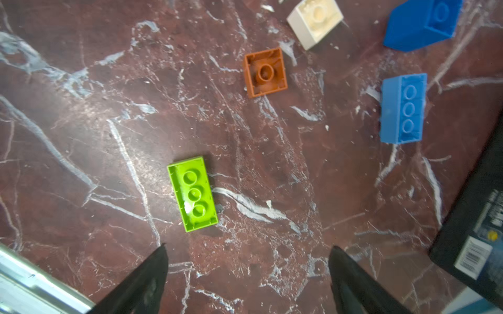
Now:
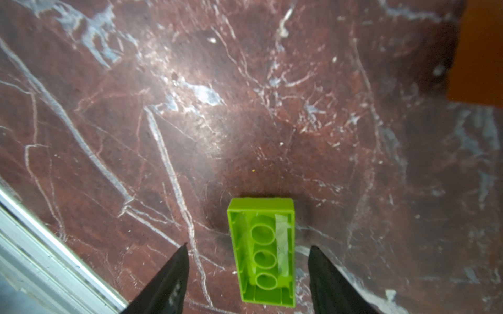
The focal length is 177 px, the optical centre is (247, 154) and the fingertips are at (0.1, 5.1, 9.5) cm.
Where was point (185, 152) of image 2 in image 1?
[136, 143]
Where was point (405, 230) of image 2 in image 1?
[261, 162]
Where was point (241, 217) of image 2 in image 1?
[176, 170]
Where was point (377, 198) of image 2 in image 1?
[243, 147]
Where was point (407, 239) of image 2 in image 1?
[263, 166]
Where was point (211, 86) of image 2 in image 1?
[149, 104]
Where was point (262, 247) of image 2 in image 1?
[191, 186]
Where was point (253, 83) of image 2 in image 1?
[171, 100]
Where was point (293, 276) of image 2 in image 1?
[215, 207]
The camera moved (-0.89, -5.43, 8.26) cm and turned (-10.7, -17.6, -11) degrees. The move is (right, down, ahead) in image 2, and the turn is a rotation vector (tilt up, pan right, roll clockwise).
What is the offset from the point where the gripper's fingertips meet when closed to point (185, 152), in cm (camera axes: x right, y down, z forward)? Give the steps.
Match in image 1: (136, 143)
Lens distortion: small
With the camera's turn undone = (136, 143) rotated by (10.7, 17.6, 11) degrees = (205, 98)
Parallax in y = 98 - 152 = -54 px
Pixels from centre = 98 - 154 = -56 px
Depth = (focal length * move down - pixels from centre * move ahead) / parallax = (177 * (-5.43) - (-56) * 8.26) / (-54) = (-961.11 - (-462.56)) / (-54) = -498.55 / (-54) = 9.2 cm
Right of the camera = (x - centre x) * depth / focal length = (185 - 247) * 9.2 / 177 = -3.2 cm
Down from the camera = (y - centre y) * depth / focal length = (152 - 154) * 9.2 / 177 = -0.1 cm
From the fingertips = (right, down, depth) - fingertips = (-3.2, -0.1, 9.2) - (0.1, 5.1, 9.5) = (-3.3, -5.2, -0.3) cm
Between the fingers? no
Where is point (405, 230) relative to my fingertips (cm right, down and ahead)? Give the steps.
Match in image 1: (261, 162)
Lens distortion: small
With the camera's turn undone = (261, 162) rotated by (10.7, 17.6, 11) degrees = (320, 136)
Parallax in y = 136 - 230 = -94 px
Pixels from centre = 136 - 154 = -18 px
Depth = (focal length * move down - pixels from centre * move ahead) / parallax = (177 * (-5.43) - (-18) * 8.26) / (-94) = (-961.11 - (-148.68)) / (-94) = -812.43 / (-94) = 8.6 cm
Right of the camera: about 7.7 cm
Down from the camera: about 3.5 cm
From the fingertips = (right, down, depth) - fingertips = (7.7, 3.5, 8.6) - (0.1, 5.1, 9.5) = (7.6, -1.6, -0.9) cm
Between the fingers? no
